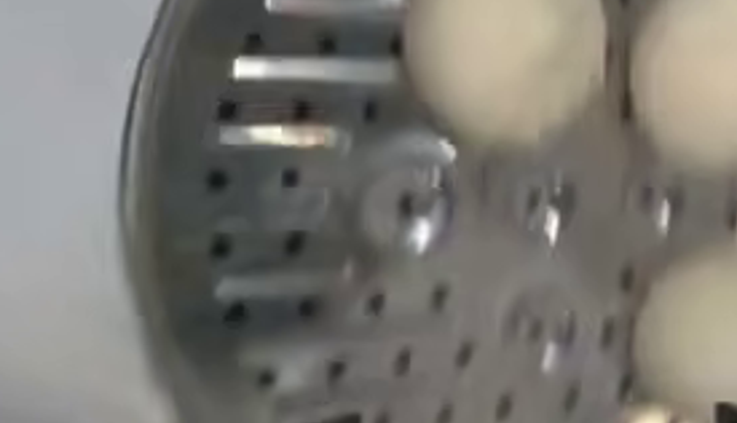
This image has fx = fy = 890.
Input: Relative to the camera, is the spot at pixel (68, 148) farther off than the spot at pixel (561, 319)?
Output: Yep
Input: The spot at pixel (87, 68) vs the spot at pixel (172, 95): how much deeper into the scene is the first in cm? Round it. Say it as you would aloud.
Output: Fourteen centimetres
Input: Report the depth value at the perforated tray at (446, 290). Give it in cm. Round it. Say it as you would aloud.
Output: Thirty-three centimetres
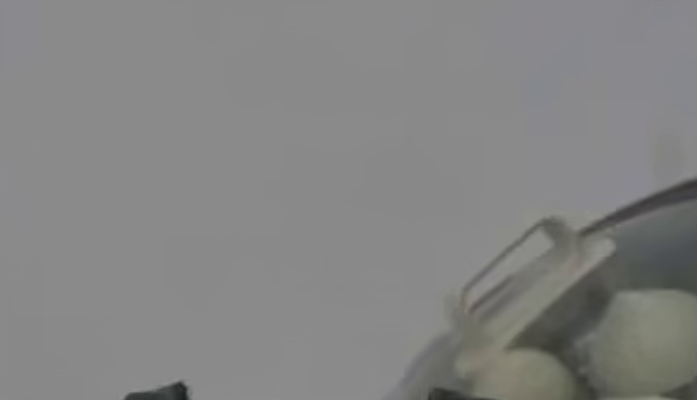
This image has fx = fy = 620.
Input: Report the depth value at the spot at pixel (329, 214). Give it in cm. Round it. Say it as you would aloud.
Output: Fifty-nine centimetres
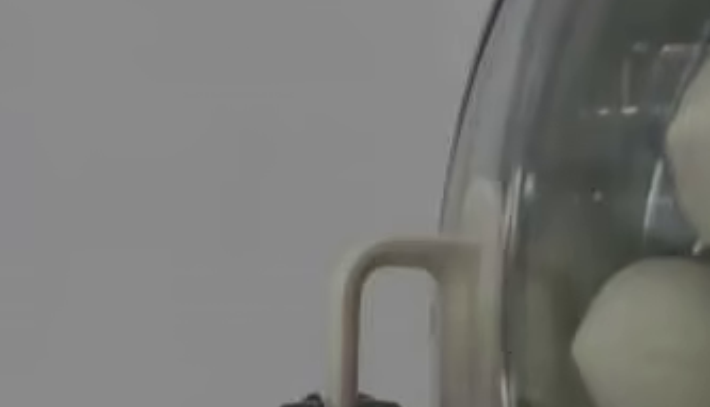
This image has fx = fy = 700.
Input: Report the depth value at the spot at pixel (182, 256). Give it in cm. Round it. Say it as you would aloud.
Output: Fifty-two centimetres
